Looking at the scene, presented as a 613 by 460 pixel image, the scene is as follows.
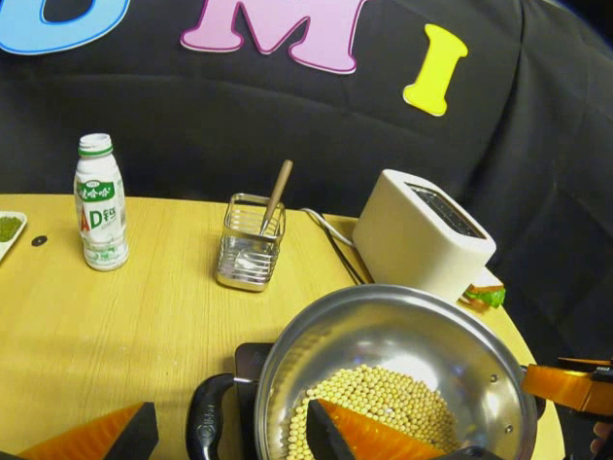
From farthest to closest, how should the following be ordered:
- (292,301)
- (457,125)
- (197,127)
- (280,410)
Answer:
1. (457,125)
2. (197,127)
3. (292,301)
4. (280,410)

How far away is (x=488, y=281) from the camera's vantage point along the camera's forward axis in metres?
0.494

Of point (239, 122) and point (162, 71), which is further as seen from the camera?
point (239, 122)

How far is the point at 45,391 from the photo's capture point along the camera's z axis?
0.179 meters

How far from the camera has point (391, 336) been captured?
0.942 feet

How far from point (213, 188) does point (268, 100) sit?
0.798 feet

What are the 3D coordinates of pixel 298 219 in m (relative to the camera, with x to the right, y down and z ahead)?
(-0.014, -0.024, 0.609)

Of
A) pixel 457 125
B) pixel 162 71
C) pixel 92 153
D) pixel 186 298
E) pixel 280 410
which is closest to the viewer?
pixel 280 410

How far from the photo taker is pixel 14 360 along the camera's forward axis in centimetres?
18.7

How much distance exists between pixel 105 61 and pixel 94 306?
0.491 m

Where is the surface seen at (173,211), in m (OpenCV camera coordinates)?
(-0.238, -0.042, 0.526)

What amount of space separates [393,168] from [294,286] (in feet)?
1.580

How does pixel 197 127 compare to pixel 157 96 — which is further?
pixel 197 127

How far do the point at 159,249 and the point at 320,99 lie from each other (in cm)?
45.8

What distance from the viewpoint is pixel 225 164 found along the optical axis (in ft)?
2.042

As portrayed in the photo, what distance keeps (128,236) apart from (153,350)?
0.239m

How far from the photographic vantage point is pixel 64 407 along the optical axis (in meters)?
0.175

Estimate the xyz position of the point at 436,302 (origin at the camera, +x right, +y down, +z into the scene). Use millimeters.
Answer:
(133, 76, 285)

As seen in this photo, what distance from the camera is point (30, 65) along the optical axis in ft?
1.071

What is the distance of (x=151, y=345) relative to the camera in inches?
10.91

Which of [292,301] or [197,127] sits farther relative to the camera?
[197,127]

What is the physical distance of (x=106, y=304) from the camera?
30.4cm

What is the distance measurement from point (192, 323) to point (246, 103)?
0.470m
